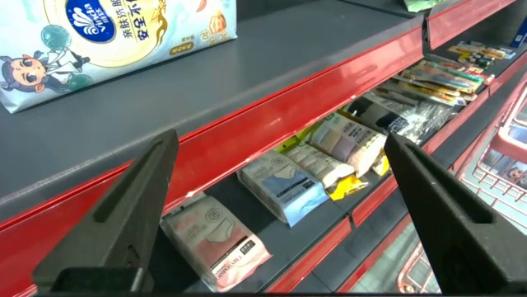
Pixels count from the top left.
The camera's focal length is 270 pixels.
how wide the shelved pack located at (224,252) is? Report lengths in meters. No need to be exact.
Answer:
0.12 m
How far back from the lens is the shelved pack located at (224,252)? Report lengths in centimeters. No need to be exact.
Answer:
51 cm
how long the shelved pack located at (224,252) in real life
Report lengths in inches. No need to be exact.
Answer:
7 in
